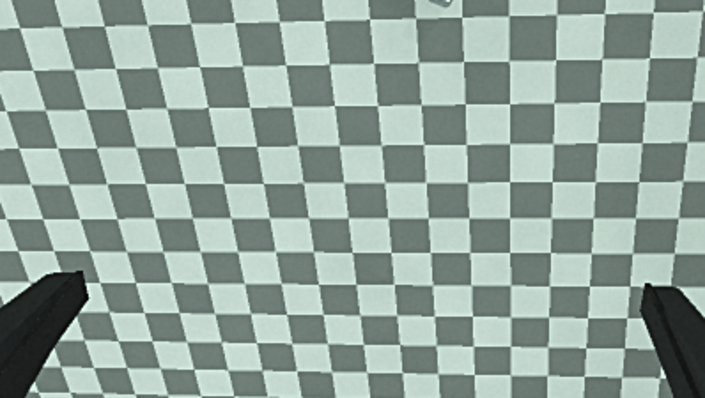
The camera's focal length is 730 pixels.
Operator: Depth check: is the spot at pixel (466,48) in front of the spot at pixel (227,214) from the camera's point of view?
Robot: Yes.
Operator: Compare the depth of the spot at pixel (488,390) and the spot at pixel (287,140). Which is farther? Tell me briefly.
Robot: The spot at pixel (488,390), by depth.
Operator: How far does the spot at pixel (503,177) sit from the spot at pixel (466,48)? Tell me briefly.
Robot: Around 6.0 centimeters, point to point.
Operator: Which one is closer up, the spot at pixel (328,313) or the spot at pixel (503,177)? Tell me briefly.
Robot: The spot at pixel (503,177), I think.
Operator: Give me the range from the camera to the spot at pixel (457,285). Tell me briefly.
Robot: Around 34.2 centimeters.
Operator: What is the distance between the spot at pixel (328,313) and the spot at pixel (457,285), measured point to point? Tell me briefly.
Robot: Approximately 6.6 centimeters.
